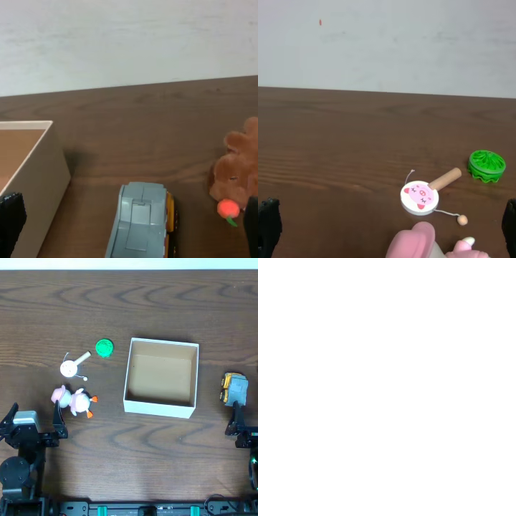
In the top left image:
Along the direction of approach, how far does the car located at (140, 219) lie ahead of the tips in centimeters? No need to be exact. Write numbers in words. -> eight centimetres
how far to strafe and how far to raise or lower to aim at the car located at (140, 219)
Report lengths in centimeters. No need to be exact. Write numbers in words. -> one centimetre to the right, nine centimetres down
